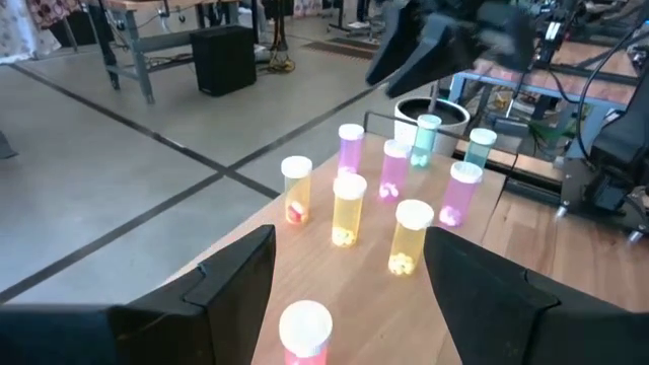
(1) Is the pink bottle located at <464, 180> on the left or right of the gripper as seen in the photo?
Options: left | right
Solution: right
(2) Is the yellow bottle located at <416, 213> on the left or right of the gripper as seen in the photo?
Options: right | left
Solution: right
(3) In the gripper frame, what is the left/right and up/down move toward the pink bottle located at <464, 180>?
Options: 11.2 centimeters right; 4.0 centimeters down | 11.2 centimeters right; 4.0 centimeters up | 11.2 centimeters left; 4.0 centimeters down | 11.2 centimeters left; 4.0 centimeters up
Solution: 11.2 centimeters right; 4.0 centimeters down
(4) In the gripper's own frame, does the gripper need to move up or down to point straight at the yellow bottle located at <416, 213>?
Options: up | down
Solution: down
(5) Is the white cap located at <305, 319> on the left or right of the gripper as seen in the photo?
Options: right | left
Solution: left
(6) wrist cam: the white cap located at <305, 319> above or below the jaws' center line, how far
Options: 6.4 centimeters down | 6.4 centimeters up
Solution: 6.4 centimeters down
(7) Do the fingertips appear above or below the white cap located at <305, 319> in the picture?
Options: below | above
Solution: above
